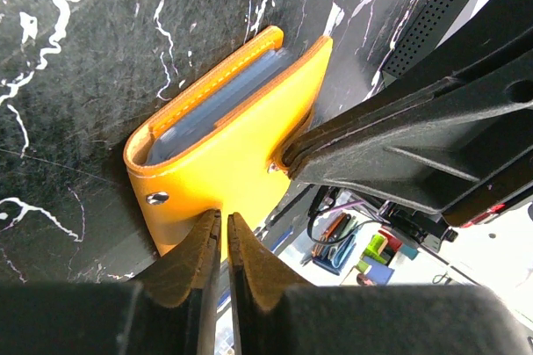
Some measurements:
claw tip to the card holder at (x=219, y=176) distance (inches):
1.1
